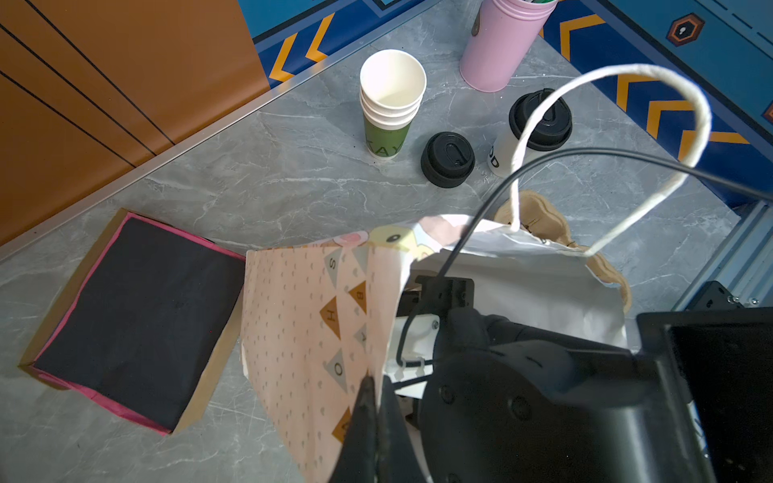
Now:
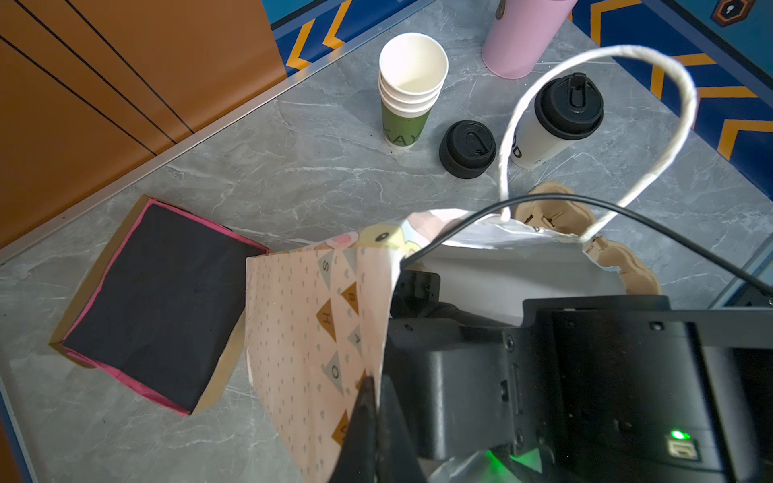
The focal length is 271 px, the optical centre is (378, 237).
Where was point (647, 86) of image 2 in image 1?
[614, 99]
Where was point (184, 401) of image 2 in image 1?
[164, 420]
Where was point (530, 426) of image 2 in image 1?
moved
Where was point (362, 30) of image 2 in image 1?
[344, 44]
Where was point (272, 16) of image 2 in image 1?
[254, 30]
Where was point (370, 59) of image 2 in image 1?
[352, 72]
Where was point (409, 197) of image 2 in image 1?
[392, 206]
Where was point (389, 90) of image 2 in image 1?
[371, 104]
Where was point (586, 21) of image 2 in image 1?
[556, 39]
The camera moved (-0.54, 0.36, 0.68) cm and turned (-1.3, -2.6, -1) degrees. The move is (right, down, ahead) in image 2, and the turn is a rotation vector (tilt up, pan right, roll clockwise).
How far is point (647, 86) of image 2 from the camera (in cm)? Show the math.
Match in image 1: (614, 99)
Lens distortion: small, but non-square pixels can throw off triangulation
Depth by eye ~ 57.3 cm
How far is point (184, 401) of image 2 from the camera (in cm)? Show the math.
Match in image 1: (164, 420)
Lens distortion: small, but non-square pixels can throw off triangulation
Depth by eye ~ 32.4 cm
